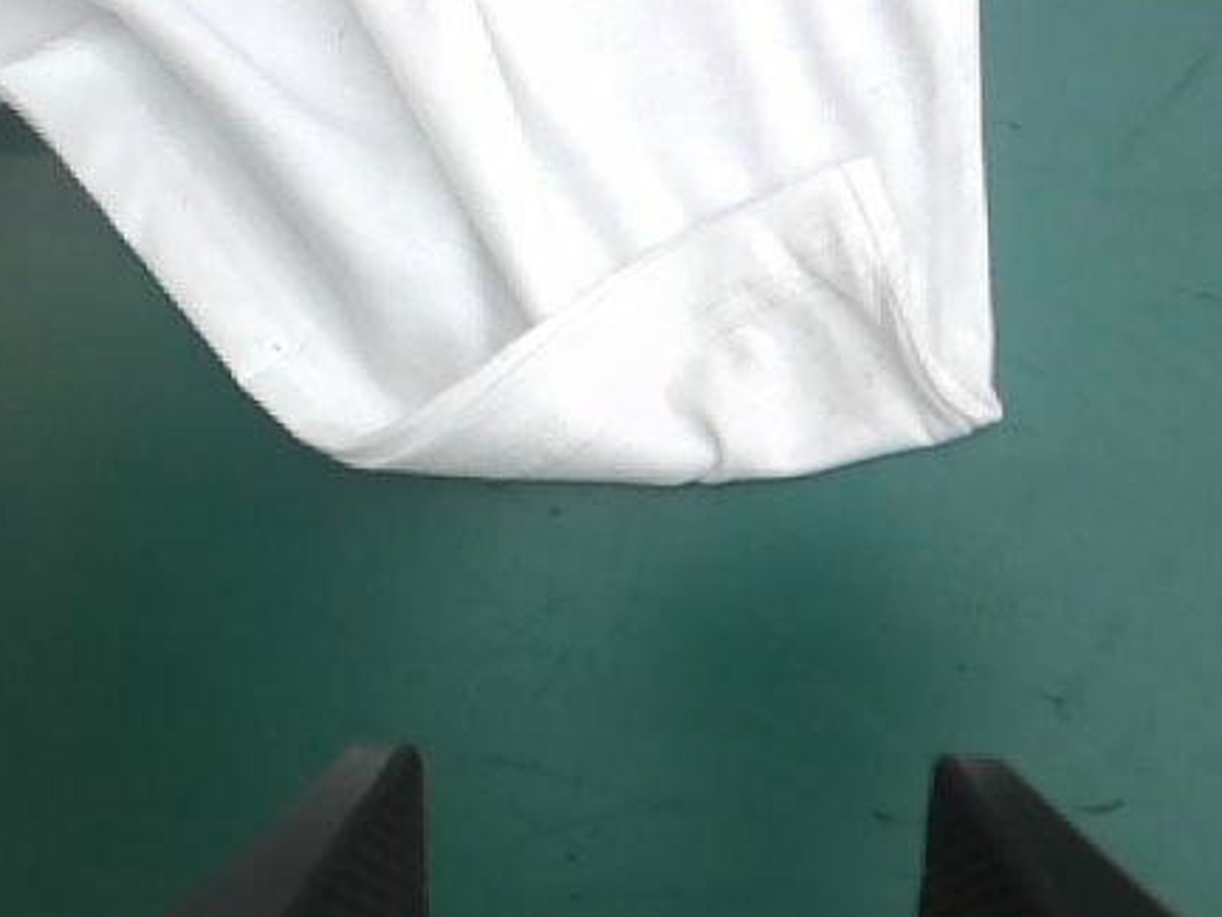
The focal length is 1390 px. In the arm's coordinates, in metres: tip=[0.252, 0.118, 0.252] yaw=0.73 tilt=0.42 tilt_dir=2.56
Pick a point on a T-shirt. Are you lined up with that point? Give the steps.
T-shirt: at (543, 176)
Where the gripper would land: (752, 676)
Offset right in the picture ≈ -0.045 m
Offset up in the picture ≈ 0.103 m
Picture right, in the arm's axes = (cos(yaw), sin(yaw)) = (cos(0.73), sin(0.73)) = (0.745, 0.667)
Picture up, in the arm's axes = (-sin(yaw), cos(yaw)) = (-0.667, 0.745)
Move = offset right × picture right + offset up × picture up = -0.045 × (0.745, 0.667) + 0.103 × (-0.667, 0.745) = (-0.102, 0.047) m
Goal = tip + move = (0.252, 0.118) + (-0.102, 0.047) = (0.150, 0.165) m
Distance to move = √((-0.102)² + 0.047²) = 0.112 m
Lined up (within 0.02 m)? 0.112 ≥ 0.02, so no
